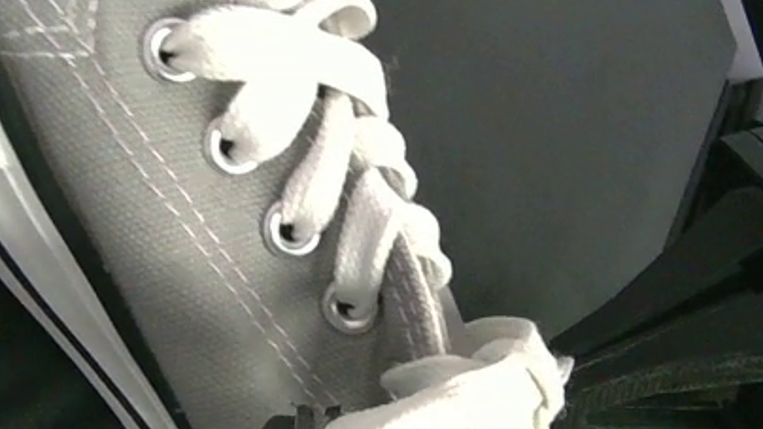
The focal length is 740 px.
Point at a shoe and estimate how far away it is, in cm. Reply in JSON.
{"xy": [131, 80], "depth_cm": 10.4}
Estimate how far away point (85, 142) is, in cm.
10.2
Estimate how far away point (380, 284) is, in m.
0.114
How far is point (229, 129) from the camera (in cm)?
10.8
